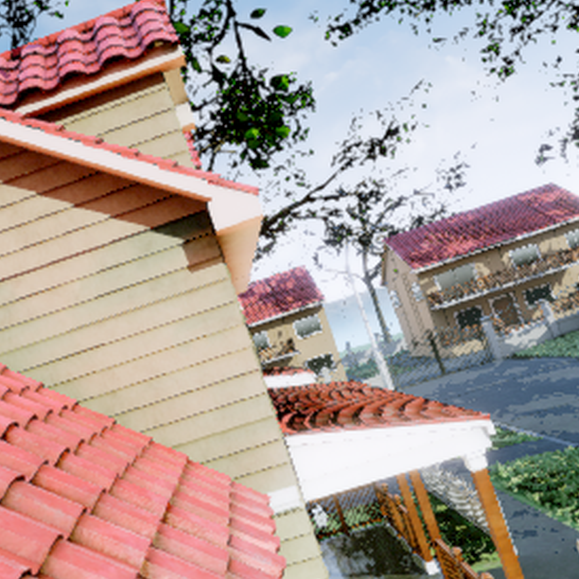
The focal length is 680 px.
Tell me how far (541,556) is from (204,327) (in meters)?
8.53

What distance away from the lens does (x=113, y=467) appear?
5.01 meters

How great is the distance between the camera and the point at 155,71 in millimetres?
7681

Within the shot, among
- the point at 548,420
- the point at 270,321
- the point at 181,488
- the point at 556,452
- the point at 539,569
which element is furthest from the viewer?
the point at 270,321

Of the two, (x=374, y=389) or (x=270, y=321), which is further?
(x=270, y=321)

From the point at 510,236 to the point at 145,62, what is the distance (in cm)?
4806

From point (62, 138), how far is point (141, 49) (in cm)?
149

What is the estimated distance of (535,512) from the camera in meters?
14.6

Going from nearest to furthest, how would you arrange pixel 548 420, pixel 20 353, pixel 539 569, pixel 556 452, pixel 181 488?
pixel 181 488 < pixel 20 353 < pixel 539 569 < pixel 556 452 < pixel 548 420

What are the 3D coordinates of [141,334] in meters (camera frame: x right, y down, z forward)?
(-1.59, 0.48, 6.98)

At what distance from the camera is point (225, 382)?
7.01 m

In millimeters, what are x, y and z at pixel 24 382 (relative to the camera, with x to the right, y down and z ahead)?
(-2693, 945, 6467)

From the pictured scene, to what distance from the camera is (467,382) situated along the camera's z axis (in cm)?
3610

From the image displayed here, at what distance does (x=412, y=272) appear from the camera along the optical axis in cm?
5233

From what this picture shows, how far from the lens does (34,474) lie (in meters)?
3.92

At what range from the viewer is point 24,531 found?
293 cm

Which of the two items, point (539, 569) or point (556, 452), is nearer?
point (539, 569)

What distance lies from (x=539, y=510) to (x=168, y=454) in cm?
1068

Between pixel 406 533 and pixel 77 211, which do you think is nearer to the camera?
pixel 77 211

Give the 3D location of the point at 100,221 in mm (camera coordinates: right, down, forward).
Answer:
(-2028, -716, 7043)

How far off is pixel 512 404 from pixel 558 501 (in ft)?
41.8

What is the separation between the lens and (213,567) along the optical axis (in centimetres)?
396

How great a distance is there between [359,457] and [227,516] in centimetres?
230
